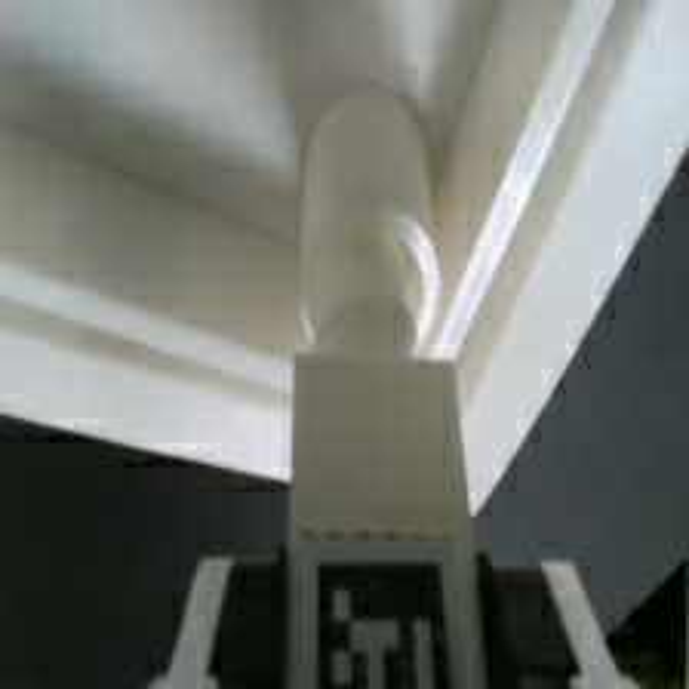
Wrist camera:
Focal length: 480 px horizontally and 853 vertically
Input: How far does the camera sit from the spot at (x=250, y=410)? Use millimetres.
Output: around 127 mm
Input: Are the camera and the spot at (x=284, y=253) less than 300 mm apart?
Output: yes
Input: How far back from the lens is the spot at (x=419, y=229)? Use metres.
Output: around 0.10 m
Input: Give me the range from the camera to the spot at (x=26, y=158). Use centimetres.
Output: around 12 cm
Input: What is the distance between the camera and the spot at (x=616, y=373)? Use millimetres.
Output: around 172 mm
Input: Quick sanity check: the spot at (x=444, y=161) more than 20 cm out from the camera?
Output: no
